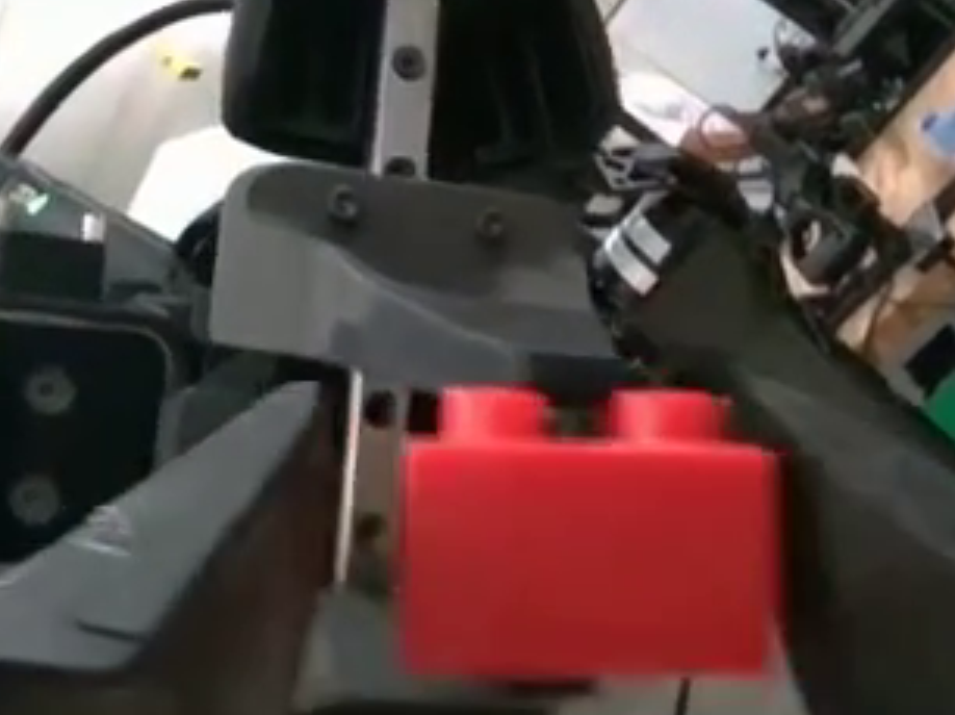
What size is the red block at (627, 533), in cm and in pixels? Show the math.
Physical size ≈ 3.3 cm
Opposite edges: (401, 533), (778, 533)
Size in the image = 778 - 401 = 377 px
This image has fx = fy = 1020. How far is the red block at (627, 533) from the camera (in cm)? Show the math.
Distance = focal length · physical size / size in the image = 1020 · 3.3 / 377 = 8.9 cm
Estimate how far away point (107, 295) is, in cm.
18.8
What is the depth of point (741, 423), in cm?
10.3
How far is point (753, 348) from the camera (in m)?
0.490
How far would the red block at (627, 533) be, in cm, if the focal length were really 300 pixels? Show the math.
Distance = focal length · physical size / size in the image = 300 · 3.3 / 377 = 2.6 cm
